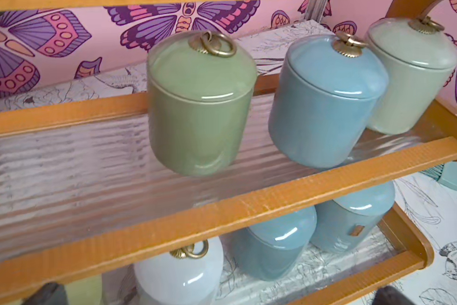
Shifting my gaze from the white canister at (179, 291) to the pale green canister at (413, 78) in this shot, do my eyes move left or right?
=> right
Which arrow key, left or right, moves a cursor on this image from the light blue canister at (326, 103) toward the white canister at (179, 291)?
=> left
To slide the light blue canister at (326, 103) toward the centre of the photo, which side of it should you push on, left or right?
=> right
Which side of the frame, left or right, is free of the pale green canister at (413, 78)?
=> left
